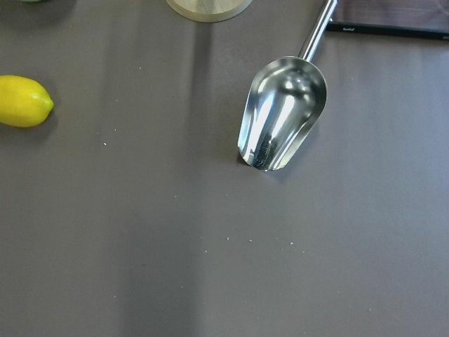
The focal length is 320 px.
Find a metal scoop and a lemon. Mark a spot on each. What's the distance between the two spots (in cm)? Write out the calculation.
Metal scoop: pixel (285, 101), depth ~ 42.2 cm
Lemon: pixel (25, 102), depth ~ 39.3 cm
Offset in the image plane ~ 32.1 cm
Depth offset = 42.2 - 39.3 = 2.9 cm
Straight-line distance = sqrt(offset in the image plane**2 + depth offset**2) = sqrt(32.1**2 + 2.9**2) = 32.2 cm
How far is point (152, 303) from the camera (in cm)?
39.7
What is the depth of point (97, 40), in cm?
46.7
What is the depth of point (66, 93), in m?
0.45
